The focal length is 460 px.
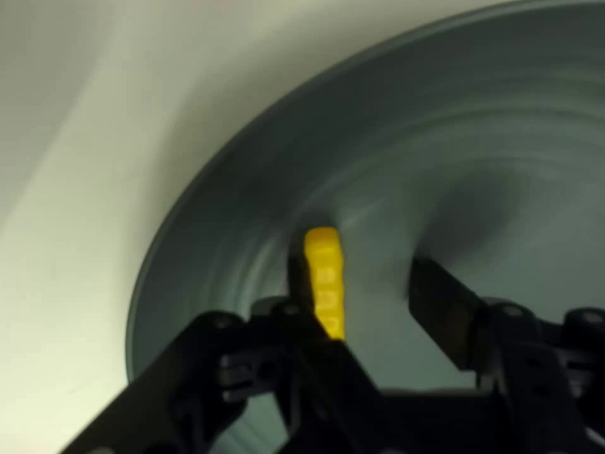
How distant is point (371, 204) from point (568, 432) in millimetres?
98

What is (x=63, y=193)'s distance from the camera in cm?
16.6

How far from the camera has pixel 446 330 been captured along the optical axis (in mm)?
141

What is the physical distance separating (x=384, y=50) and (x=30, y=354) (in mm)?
195

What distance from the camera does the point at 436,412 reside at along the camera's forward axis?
9.3 cm

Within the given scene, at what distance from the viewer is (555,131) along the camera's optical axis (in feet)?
0.498

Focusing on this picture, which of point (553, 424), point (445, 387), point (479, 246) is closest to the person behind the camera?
point (553, 424)

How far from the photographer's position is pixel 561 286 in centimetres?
18.5

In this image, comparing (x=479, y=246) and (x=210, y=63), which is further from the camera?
(x=479, y=246)

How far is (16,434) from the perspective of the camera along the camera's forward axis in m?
0.229

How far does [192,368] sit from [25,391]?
165mm

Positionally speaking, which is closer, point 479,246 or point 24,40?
point 24,40

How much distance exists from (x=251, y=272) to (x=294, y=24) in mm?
89

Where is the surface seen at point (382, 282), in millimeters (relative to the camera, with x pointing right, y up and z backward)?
(31, -22, -182)

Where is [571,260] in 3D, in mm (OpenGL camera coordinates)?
(100, -13, -179)

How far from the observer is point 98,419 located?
85mm

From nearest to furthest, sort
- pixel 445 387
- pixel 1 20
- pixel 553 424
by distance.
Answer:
pixel 553 424 → pixel 1 20 → pixel 445 387

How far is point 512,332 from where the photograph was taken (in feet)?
0.382

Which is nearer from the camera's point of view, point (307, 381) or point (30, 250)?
point (307, 381)

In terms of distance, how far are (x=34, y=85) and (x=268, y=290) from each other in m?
0.108

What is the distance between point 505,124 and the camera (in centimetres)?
14.9

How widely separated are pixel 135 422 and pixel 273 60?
111 millimetres

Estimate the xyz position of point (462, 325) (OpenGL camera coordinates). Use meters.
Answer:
(0.044, -0.027, -0.130)
